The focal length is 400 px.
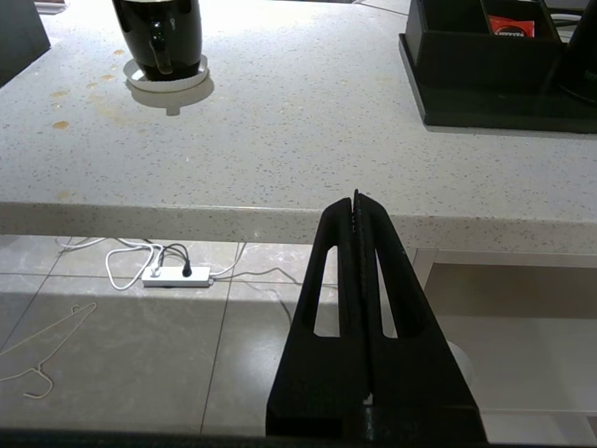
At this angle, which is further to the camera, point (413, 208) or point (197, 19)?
point (197, 19)

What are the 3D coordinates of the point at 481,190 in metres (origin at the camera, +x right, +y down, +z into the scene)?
(0.155, -0.029, 0.330)

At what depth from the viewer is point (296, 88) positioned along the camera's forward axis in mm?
466

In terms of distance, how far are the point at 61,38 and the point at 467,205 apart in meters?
0.601

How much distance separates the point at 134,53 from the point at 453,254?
398 millimetres

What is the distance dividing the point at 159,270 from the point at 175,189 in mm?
1094

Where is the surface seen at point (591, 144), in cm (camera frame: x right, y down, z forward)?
(29.5, -8.0, 38.2)

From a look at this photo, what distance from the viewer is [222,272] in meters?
1.343

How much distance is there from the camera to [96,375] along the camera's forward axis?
1119 millimetres

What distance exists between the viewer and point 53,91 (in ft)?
1.524

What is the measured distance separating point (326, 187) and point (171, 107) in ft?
0.692

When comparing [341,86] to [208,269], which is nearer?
[341,86]

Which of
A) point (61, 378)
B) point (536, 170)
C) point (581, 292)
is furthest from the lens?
point (61, 378)

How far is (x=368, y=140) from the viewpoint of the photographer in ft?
1.268

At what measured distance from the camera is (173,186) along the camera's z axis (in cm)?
33.5

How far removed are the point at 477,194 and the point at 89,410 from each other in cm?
113.2

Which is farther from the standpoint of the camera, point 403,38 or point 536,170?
point 403,38

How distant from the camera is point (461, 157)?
1.201 feet

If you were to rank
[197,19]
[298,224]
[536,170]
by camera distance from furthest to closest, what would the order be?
[197,19] → [536,170] → [298,224]

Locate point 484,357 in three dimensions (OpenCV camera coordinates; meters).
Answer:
(0.299, 0.214, 0.621)

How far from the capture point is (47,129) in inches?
15.93

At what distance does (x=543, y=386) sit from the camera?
59.6cm

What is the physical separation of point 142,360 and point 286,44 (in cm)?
96.2
